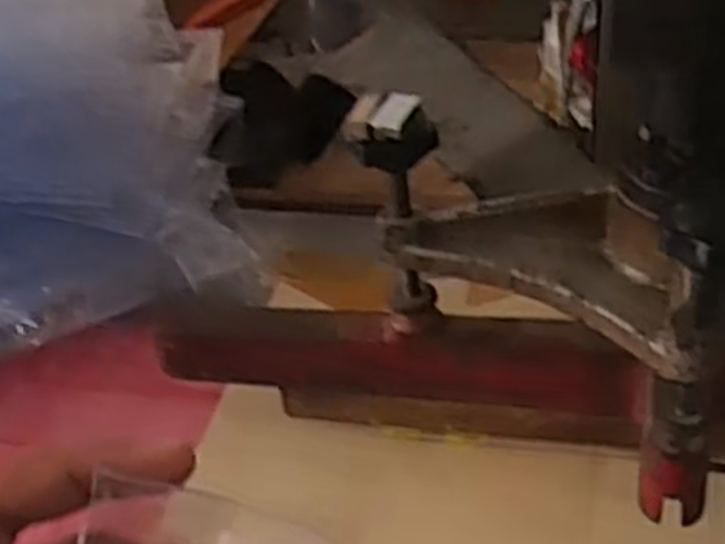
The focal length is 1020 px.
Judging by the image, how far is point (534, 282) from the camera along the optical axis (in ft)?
1.34

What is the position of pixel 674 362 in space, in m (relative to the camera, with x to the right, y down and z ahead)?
(0.114, 0.033, 0.360)

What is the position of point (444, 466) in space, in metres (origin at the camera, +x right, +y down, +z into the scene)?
(0.042, 0.097, 0.500)

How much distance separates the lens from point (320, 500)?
48.4 centimetres

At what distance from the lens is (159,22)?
2.150ft

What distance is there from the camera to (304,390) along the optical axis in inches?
19.90

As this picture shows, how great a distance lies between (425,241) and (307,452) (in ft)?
0.46

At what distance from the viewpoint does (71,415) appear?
22.56 inches

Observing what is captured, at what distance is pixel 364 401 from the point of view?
1.648 feet

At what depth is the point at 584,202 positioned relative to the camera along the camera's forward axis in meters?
0.41

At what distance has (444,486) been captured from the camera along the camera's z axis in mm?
489

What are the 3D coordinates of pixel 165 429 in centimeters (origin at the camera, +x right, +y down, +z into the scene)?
(-10.8, 8.9, 57.2)

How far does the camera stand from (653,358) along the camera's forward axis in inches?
14.44
